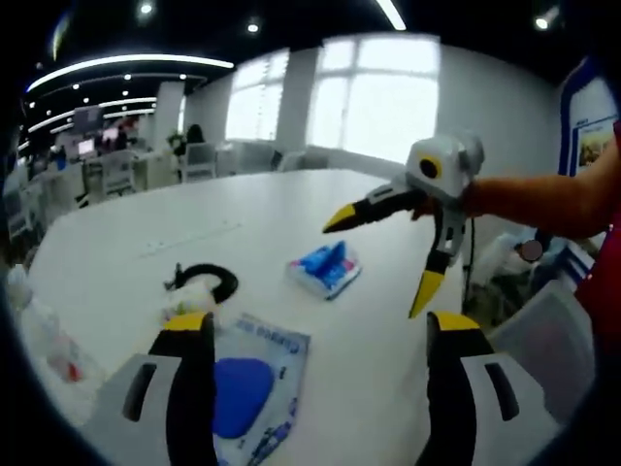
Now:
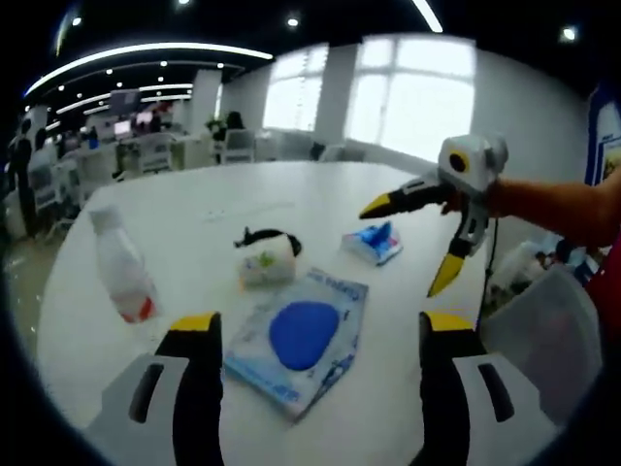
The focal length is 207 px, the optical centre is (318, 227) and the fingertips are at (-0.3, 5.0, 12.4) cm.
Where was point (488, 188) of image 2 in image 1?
[463, 192]
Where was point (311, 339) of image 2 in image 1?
[241, 402]
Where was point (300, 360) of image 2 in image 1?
[229, 427]
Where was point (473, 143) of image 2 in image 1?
[445, 145]
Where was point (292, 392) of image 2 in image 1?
[223, 461]
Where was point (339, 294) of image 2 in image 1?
[274, 347]
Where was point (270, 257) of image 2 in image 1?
[187, 308]
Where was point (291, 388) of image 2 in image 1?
[221, 457]
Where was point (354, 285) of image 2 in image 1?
[292, 335]
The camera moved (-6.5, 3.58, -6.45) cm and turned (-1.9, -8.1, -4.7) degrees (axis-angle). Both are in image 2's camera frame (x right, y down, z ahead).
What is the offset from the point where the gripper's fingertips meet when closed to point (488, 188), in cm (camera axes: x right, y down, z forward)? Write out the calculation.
Match in image 1: (463, 192)
Lens distortion: too large to triangulate
Depth ≈ 17.3 cm
Right of the camera ≈ 19.4 cm
Down from the camera ≈ -4.4 cm
From the fingertips = (right, down, depth) − fingertips = (19.4, -4.4, 17.3) − (-0.3, 5.0, 12.4) = (19.7, -9.4, 4.9) cm
Between the fingers? no
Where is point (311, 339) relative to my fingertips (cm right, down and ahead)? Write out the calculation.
Match in image 1: (241, 402)
Lens distortion: too large to triangulate
Depth ≈ 22.0 cm
Right of the camera ≈ -0.8 cm
Down from the camera ≈ 13.3 cm
From the fingertips = (right, down, depth) − fingertips = (-0.8, 13.3, 22.0) − (-0.3, 5.0, 12.4) = (-0.5, 8.3, 9.6) cm
Between the fingers? no
